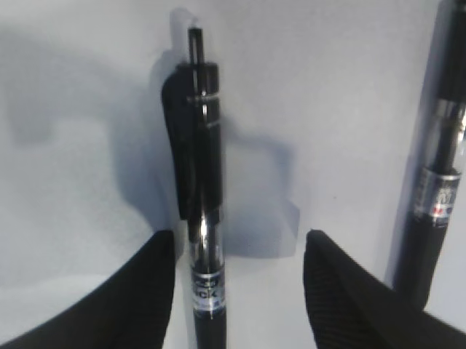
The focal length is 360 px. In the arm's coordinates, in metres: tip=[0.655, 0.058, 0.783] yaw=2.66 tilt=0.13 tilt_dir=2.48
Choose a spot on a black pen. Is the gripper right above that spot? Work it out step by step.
Black pen: pixel (202, 211)
Spot straight below the gripper: (237, 243)
Gap right in the image ≈ -0.012 m
Gap up in the image ≈ 0.019 m
Image right, in the arm's axes = (cos(yaw), sin(yaw)) = (cos(2.66), sin(2.66)) = (-0.886, 0.463)
Image up, in the arm's axes = (-sin(yaw), cos(yaw)) = (-0.463, -0.886)
Move = gap right × image right + gap up × image up = -0.012 × (-0.886, 0.463) + 0.019 × (-0.463, -0.886) = (0.002, -0.022) m
New position = tip + move = (0.655, 0.058) + (0.002, -0.022) = (0.657, 0.036) m
Distance to move = √(0.002² + (-0.022)²) = 0.022 m
Lined up (within 0.02 m)? 0.022 ≥ 0.02, so no
